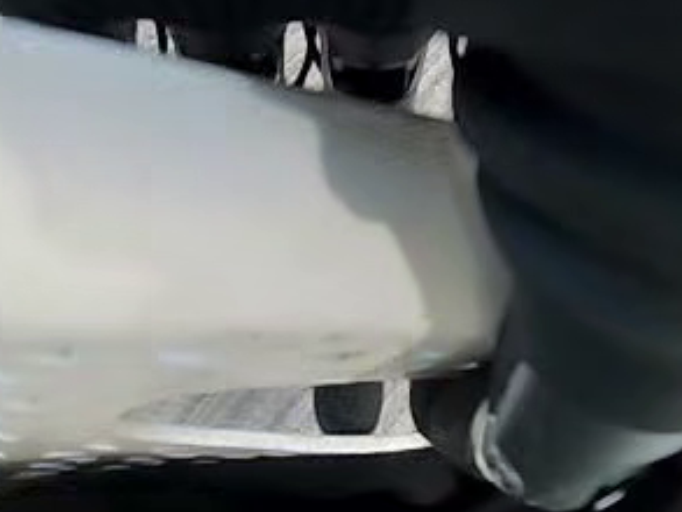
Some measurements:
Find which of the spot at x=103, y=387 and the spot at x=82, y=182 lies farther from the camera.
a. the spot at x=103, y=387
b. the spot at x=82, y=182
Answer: a. the spot at x=103, y=387
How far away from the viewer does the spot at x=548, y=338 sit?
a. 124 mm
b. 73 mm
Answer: b. 73 mm
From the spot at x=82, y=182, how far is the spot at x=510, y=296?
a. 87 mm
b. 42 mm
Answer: b. 42 mm
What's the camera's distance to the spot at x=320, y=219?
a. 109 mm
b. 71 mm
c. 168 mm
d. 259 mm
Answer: b. 71 mm
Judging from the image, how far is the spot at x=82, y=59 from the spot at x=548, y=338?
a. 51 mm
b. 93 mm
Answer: a. 51 mm
